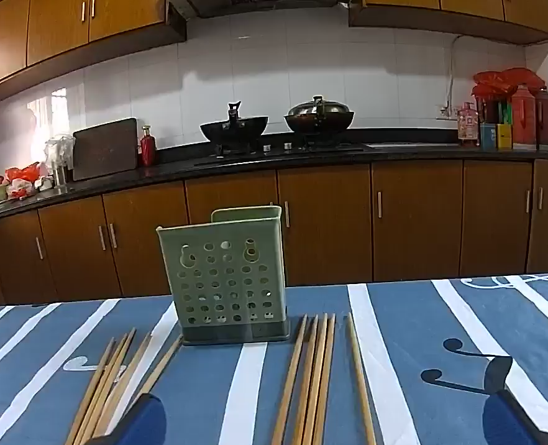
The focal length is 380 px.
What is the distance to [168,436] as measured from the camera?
277mm

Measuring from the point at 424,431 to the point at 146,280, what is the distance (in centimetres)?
154.0

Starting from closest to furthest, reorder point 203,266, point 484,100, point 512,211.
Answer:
point 203,266 < point 512,211 < point 484,100

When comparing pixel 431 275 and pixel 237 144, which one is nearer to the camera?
pixel 431 275

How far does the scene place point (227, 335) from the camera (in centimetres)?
42.5

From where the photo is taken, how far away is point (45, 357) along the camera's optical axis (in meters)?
0.426

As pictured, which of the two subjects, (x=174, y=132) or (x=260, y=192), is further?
(x=174, y=132)

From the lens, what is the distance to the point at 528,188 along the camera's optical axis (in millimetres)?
1497

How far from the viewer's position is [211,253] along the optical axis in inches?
15.73

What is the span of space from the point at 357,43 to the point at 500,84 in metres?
0.812

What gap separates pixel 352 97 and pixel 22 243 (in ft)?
6.094

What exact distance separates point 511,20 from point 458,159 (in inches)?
36.30

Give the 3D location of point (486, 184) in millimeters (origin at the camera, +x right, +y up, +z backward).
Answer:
(925, 199, -1508)

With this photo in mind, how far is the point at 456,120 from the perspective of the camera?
77.67 inches

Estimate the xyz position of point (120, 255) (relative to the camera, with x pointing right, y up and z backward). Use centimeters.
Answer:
(-68.6, -12.1, -160.2)

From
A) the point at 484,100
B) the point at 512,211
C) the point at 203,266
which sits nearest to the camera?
the point at 203,266

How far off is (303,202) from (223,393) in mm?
1251

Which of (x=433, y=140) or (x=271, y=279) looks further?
(x=433, y=140)

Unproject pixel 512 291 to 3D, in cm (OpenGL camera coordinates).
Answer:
(35.4, -9.2, -48.4)

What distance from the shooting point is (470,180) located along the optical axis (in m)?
1.508

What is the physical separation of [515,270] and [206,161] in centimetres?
153.5

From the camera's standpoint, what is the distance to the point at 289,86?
1.988 m

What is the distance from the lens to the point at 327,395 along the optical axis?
1.027 feet
